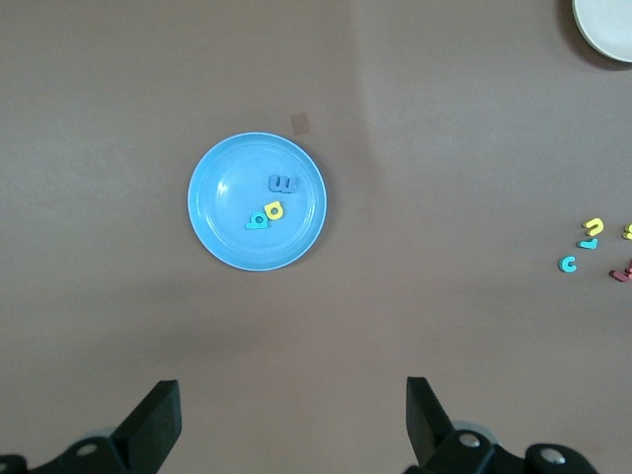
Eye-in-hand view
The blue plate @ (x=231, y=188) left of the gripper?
yes

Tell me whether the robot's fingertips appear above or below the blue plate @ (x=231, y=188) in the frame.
below

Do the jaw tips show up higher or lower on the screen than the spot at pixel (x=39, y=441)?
higher

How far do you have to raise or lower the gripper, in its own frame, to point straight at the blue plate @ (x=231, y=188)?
up: 4.1 inches

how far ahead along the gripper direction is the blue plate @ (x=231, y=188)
around 16.1 inches

